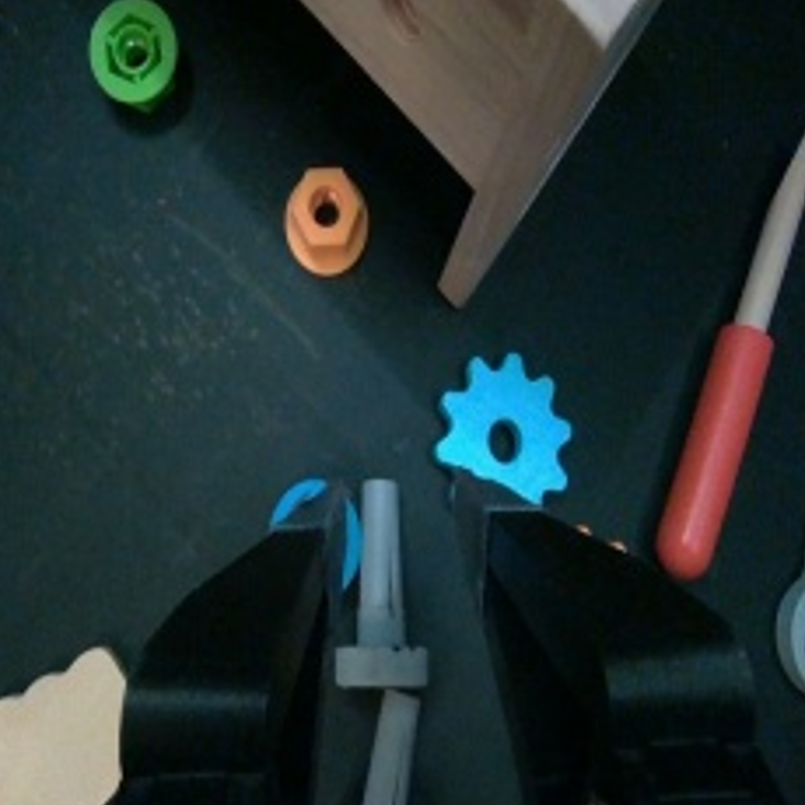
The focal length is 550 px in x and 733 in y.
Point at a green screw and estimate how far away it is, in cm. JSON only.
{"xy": [134, 29], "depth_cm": 23.4}
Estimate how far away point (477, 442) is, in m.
0.226
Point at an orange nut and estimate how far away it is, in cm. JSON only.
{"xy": [323, 239], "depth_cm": 22.7}
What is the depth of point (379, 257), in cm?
23.9
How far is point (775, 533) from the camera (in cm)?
23.2
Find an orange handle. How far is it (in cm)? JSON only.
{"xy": [694, 519], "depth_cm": 21.7}
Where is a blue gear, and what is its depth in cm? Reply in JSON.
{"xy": [495, 397], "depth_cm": 22.8}
